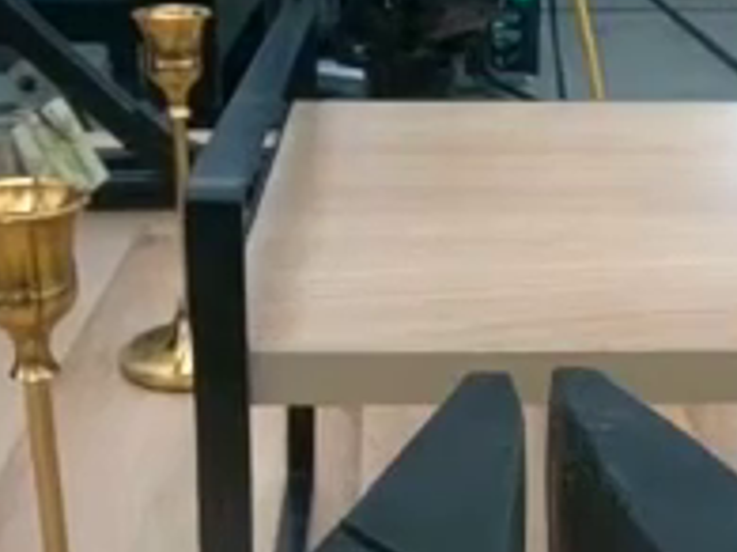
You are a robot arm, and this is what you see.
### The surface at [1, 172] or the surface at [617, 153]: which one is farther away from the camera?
The surface at [1, 172]

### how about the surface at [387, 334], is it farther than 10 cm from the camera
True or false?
True

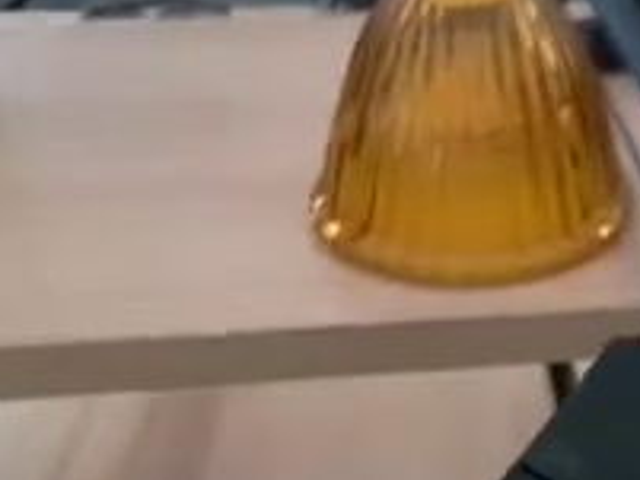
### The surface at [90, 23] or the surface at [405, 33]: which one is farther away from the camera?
The surface at [90, 23]

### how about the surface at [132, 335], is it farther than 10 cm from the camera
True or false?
True

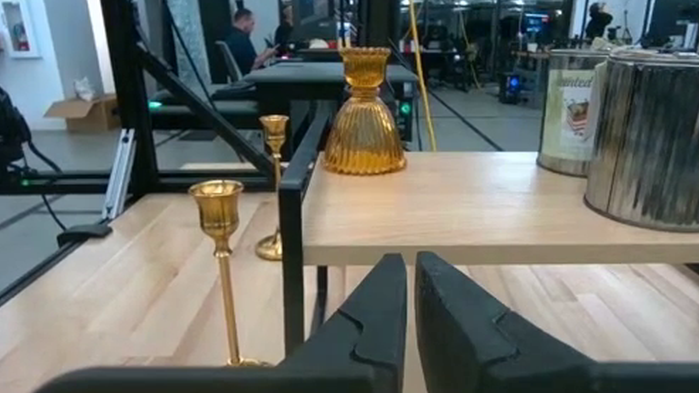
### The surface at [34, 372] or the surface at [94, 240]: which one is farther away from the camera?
The surface at [94, 240]

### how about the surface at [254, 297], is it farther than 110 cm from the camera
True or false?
False

